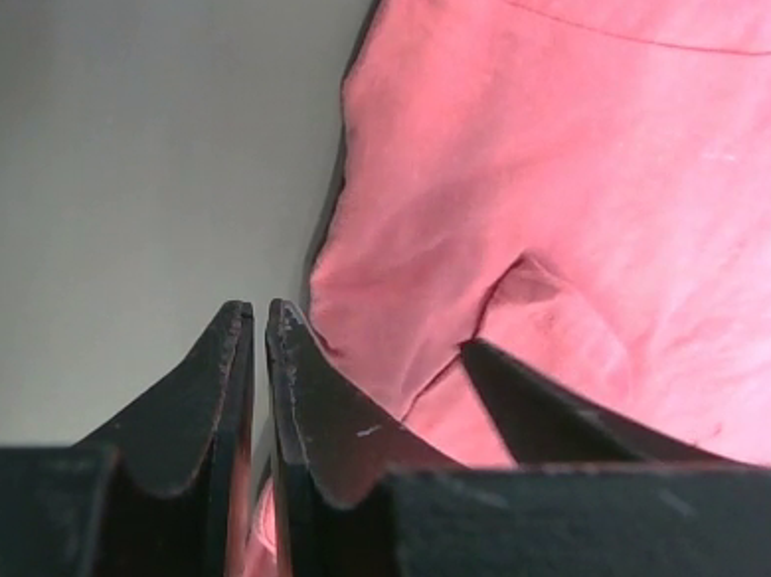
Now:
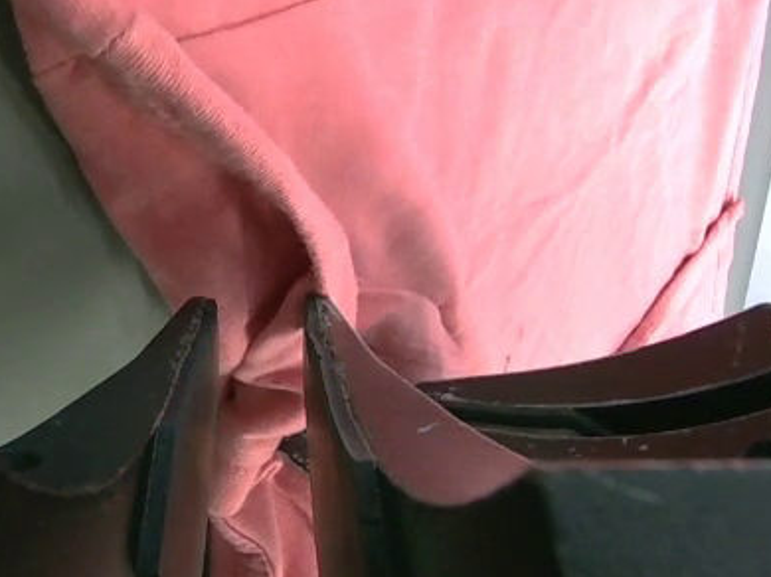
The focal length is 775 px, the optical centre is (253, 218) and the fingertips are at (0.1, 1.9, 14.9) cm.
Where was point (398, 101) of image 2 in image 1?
[689, 148]
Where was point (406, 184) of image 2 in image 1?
[665, 219]
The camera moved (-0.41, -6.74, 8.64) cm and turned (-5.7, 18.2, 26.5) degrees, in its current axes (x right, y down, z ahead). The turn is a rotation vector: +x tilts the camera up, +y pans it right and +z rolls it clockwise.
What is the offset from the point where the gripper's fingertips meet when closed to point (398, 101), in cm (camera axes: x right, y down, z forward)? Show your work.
Match in image 1: (689, 148)
Lens distortion: small
Corrected for the turn = (689, 148) rotated by (5.7, -18.2, -26.5) degrees = (335, -37)
Parallax in y = -37 - 101 = -138 px
Pixels from centre = -37 - 218 = -255 px
Depth = (focal length * move down - pixels from centre * move ahead) / parallax = (775 * (-6.74) - (-255) * 8.64) / (-138) = (-5223.5 - (-2203.2)) / (-138) = -3020.3 / (-138) = 21.9 cm
Right of the camera = (x - centre x) * depth / focal length = (398 - 253) * 21.9 / 775 = 4.1 cm
Down from the camera = (y - centre y) * depth / focal length = (101 - 218) * 21.9 / 775 = -3.3 cm
From the fingertips = (right, down, depth) - fingertips = (4.1, -3.3, 21.9) - (0.1, 1.9, 14.9) = (4.0, -5.2, 7.0) cm
Between the fingers? no
